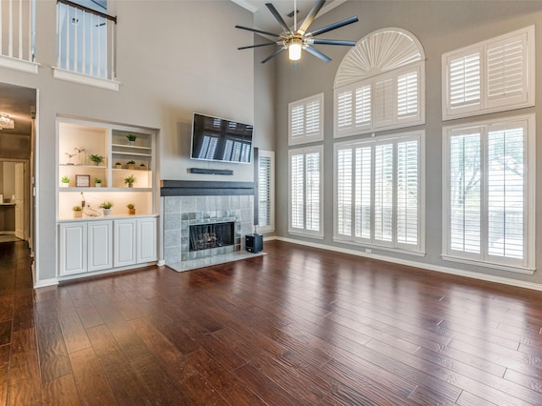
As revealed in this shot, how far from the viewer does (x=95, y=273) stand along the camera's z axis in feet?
15.1

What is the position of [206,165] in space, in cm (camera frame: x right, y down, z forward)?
(-133, -78, 579)

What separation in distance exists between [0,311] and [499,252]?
22.1 feet

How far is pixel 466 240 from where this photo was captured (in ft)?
15.6

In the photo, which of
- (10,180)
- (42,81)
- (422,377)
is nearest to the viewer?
(422,377)

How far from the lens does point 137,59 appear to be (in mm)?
4870

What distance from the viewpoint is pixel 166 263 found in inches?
208

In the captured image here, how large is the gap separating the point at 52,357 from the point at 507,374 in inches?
142

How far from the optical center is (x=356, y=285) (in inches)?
167

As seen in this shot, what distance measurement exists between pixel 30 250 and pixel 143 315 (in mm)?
5364

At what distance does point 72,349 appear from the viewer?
2.43m

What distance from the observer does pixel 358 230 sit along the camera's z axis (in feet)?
20.3

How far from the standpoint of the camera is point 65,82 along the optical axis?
415 cm

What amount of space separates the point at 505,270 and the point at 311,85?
538cm

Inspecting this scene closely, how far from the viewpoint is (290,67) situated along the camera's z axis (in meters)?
7.58

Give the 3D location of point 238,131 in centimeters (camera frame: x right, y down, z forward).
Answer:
(-71, -153, 601)

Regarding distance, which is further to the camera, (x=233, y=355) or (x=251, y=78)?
(x=251, y=78)

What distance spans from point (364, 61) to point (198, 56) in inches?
134

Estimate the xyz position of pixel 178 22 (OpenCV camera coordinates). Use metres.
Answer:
(-1.76, -3.45, 5.35)

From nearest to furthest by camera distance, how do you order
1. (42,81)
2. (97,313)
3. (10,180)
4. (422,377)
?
(422,377), (97,313), (42,81), (10,180)

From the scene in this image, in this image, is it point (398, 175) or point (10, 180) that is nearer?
point (398, 175)

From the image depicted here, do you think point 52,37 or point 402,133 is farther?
point 402,133

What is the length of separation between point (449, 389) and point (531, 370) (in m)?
0.82
